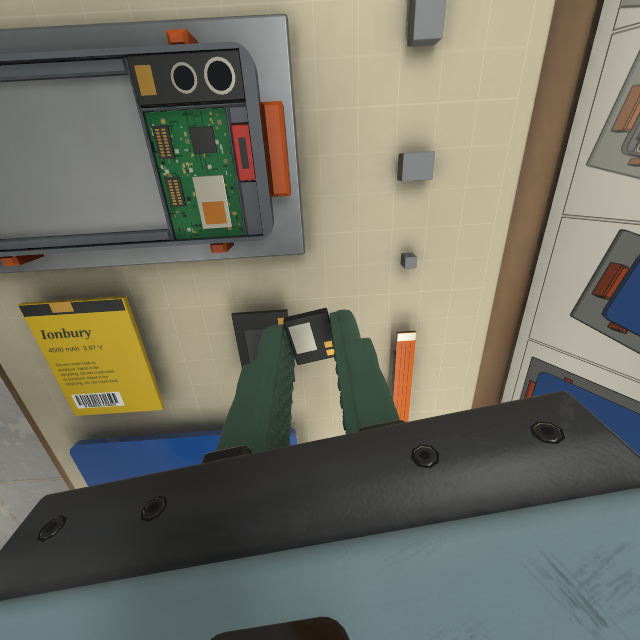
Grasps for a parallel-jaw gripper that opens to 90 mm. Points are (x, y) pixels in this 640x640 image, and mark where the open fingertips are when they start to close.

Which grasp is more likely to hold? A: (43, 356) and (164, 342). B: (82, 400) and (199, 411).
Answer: A

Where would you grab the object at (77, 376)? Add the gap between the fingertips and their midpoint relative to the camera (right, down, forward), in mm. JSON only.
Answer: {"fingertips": [[40, 357], [170, 349]], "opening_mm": 84, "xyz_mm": [-140, 22, 210]}

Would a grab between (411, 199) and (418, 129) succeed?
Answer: Yes

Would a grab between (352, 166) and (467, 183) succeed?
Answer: Yes

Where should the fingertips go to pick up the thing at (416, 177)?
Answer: [[376, 167], [449, 165]]

